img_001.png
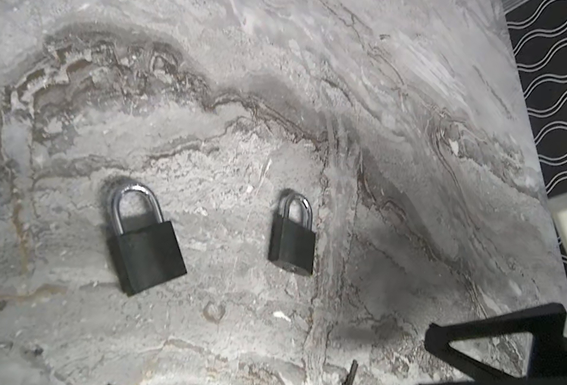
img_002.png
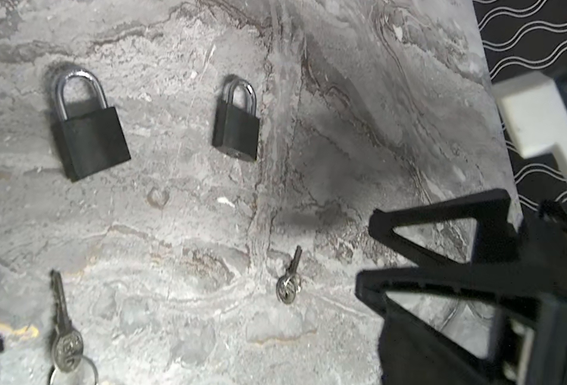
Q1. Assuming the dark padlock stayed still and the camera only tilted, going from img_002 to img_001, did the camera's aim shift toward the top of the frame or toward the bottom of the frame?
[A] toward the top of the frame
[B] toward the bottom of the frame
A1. A

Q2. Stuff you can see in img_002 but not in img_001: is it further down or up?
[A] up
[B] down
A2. B

